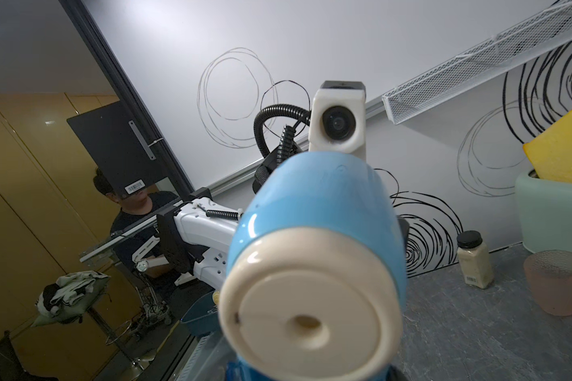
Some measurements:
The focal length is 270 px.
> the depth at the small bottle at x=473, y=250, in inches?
about 20.4 inches
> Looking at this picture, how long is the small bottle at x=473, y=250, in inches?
about 4.5 inches
